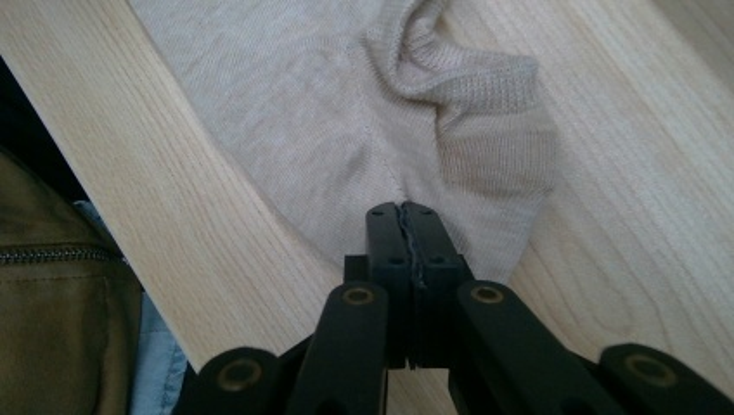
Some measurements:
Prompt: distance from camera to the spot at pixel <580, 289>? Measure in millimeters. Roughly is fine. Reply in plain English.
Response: That's 106 mm.

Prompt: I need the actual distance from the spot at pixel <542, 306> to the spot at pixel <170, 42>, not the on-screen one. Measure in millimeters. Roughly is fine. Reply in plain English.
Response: approx 145 mm

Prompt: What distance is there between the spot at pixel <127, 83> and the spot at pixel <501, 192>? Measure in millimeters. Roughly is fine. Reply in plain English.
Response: approx 128 mm

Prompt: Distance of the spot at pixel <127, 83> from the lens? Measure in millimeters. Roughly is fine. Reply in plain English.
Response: Approximately 128 mm.

